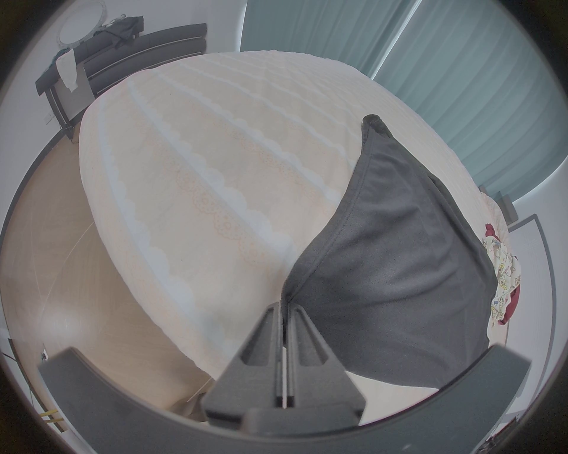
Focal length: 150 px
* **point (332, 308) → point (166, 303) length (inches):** 4.8
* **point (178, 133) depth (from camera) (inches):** 5.5
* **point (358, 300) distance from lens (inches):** 4.3
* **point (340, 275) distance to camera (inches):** 4.5
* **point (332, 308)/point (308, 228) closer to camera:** point (332, 308)
